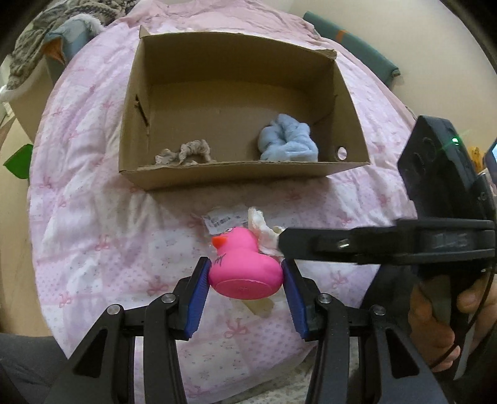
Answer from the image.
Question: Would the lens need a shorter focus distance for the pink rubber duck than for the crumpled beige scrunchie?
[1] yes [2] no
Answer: [1] yes

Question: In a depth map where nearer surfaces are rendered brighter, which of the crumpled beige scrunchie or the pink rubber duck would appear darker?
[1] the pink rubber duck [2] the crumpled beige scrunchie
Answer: [2] the crumpled beige scrunchie

